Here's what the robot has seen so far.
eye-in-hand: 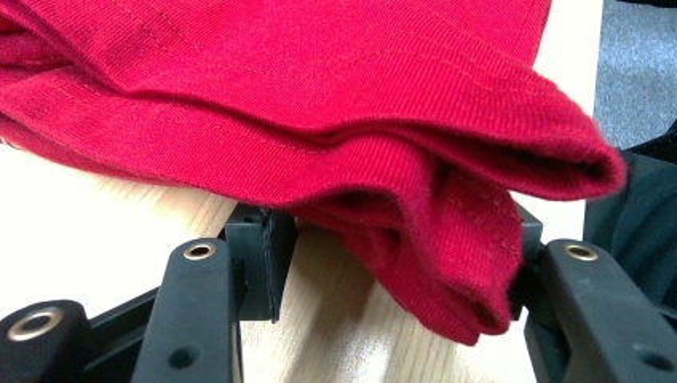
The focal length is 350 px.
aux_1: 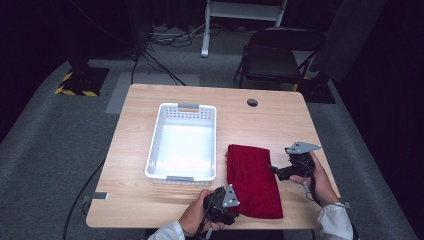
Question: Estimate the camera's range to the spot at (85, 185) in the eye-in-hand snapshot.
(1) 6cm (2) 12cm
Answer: 2

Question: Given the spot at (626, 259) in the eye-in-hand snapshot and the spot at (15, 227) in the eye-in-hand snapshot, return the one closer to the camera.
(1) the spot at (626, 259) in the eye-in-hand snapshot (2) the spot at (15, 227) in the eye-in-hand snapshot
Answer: 2

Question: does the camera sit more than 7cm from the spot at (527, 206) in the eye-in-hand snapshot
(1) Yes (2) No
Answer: 1

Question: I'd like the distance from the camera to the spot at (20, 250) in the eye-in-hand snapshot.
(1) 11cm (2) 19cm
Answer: 1

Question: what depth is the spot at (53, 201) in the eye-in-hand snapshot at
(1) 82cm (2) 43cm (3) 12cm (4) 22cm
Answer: 3

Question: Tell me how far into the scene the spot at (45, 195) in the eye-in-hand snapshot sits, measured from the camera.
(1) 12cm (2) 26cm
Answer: 1

